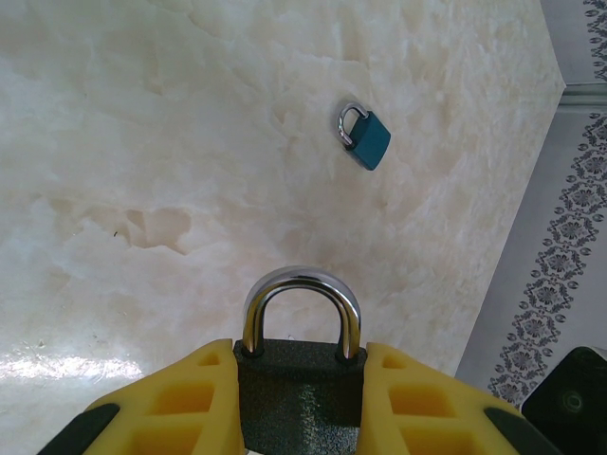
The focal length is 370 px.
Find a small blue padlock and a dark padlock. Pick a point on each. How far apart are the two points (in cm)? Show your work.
Small blue padlock: pixel (367, 141), depth ~ 30.2 cm
Dark padlock: pixel (300, 388), depth ~ 8.0 cm
Difference across the image ~ 12.0 cm
Depth difference = 30.2 - 8.0 = 22.2 cm
Distance = sqrt(difference across the image**2 + depth difference**2) = sqrt(12.0**2 + 22.2**2) = 25.2 cm
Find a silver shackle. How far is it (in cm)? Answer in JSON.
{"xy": [285, 279], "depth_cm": 8.1}
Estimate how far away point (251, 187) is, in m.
0.26
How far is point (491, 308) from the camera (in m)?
0.68
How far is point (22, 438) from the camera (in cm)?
19.7
